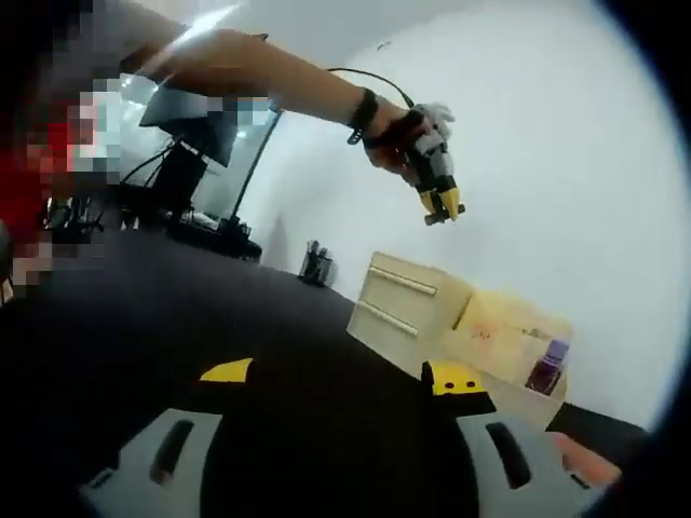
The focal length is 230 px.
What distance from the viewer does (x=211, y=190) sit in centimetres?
218.5

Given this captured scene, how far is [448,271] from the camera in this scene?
48.1 centimetres

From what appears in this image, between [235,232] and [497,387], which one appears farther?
[235,232]

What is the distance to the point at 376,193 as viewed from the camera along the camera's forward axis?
73.7cm

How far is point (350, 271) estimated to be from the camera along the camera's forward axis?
74.0 cm

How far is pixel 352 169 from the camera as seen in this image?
0.880m

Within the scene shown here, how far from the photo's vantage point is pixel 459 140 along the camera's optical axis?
0.520 metres

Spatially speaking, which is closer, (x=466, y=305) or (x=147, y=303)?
(x=147, y=303)

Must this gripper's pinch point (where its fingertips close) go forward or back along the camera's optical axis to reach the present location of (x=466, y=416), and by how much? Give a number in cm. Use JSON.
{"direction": "back", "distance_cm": 6.8}

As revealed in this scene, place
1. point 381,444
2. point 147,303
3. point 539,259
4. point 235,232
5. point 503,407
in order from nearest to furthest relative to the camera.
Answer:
point 381,444, point 503,407, point 147,303, point 539,259, point 235,232

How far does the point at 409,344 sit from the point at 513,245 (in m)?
0.307

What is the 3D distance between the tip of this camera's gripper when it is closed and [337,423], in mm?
73

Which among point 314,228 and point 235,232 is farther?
point 235,232

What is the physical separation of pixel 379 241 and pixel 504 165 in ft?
1.366

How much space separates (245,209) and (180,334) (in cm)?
214.7

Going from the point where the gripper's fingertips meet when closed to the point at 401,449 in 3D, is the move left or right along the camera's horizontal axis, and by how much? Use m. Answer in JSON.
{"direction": "right", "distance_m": 0.032}

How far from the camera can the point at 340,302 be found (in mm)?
623

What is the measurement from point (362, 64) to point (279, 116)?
155.1 cm

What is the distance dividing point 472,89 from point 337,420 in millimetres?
867

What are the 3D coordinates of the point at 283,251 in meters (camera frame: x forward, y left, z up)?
(1.161, 0.306, 0.035)

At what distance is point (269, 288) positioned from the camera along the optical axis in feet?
1.605

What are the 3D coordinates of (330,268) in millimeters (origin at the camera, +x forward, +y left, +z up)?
(824, 42, -34)

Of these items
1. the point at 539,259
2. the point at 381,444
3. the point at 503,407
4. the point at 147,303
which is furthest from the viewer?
the point at 539,259

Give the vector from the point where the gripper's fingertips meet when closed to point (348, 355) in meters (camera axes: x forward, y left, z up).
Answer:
(0.156, 0.004, -0.073)

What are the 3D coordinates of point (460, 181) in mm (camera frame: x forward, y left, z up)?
(500, -297, 194)

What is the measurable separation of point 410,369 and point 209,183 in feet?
8.696

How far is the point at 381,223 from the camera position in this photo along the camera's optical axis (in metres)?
0.686
